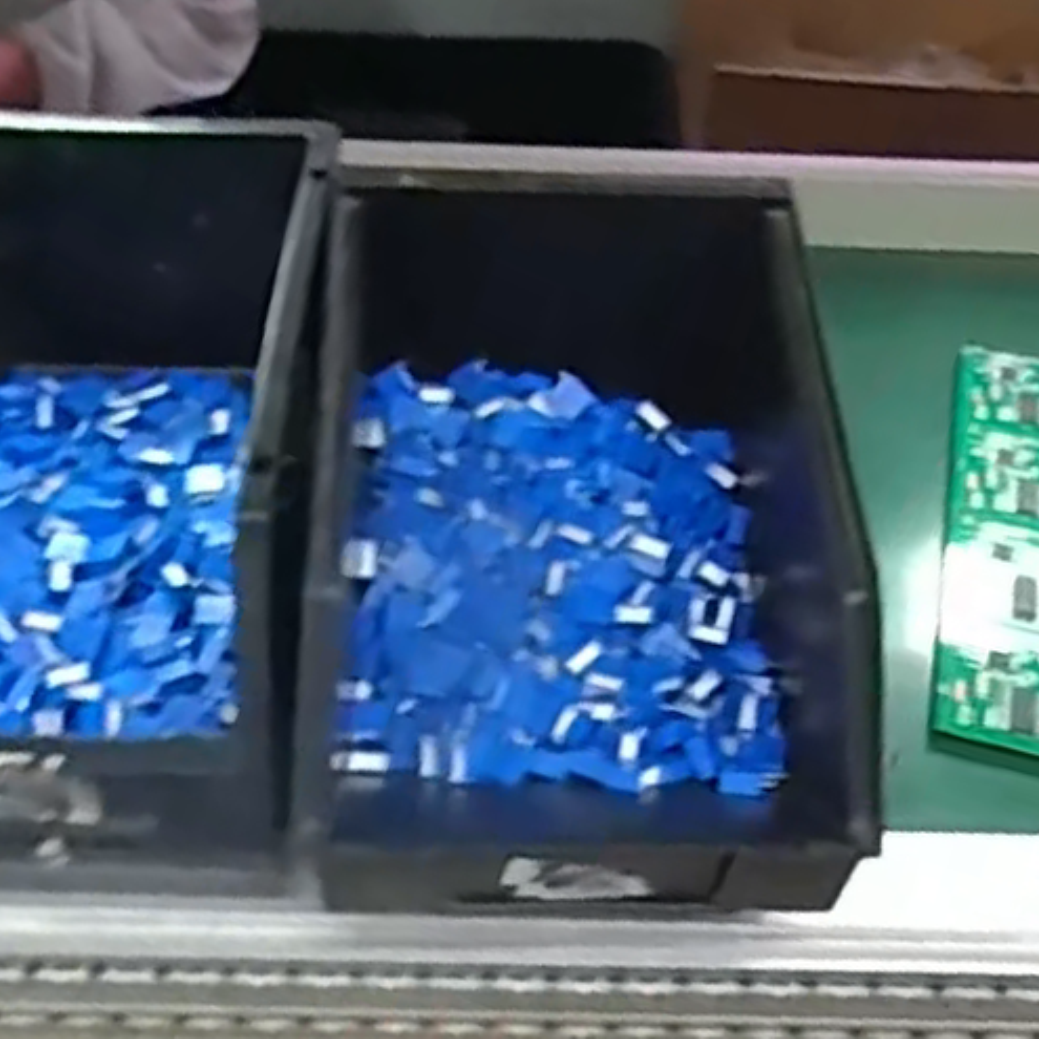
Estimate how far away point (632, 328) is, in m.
0.355
